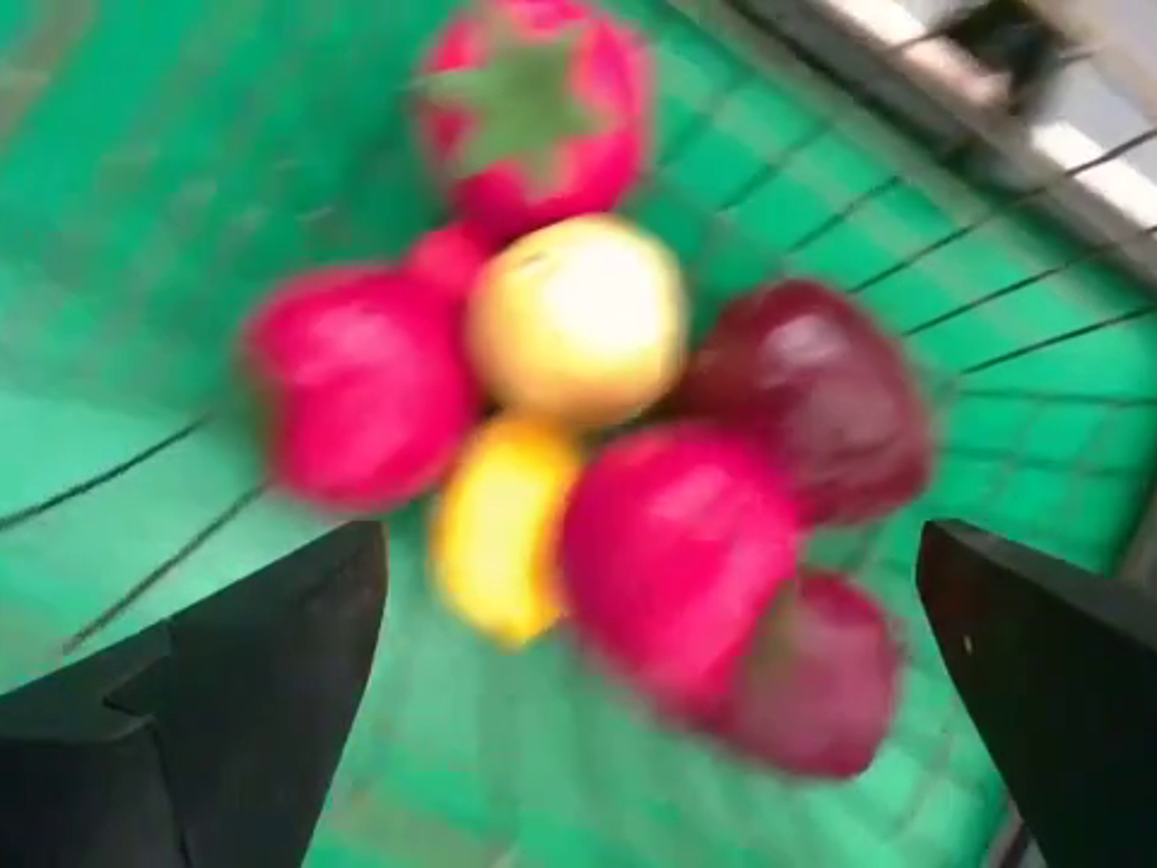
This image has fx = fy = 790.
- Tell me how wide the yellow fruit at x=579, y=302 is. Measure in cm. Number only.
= 5.8
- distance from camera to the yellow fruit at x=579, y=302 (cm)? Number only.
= 20.0
